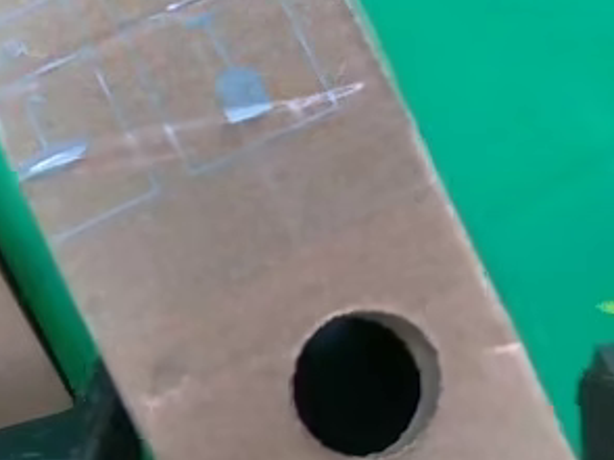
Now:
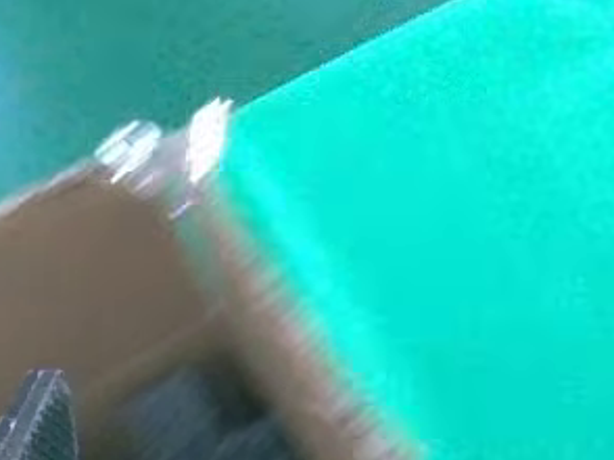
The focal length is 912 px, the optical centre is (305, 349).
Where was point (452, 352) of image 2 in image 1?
hidden
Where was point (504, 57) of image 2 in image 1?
out of view
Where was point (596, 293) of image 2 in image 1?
out of view
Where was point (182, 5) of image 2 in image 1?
out of view
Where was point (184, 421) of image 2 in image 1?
out of view
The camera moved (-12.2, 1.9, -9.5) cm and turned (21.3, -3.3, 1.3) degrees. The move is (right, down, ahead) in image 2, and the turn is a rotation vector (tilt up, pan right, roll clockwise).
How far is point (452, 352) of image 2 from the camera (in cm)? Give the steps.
Match in image 1: hidden, so can't triangulate
Depth by eye ≈ 47.9 cm
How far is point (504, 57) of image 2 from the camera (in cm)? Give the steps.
Match in image 1: out of view, so can't triangulate
Depth by eye ≈ 53.2 cm
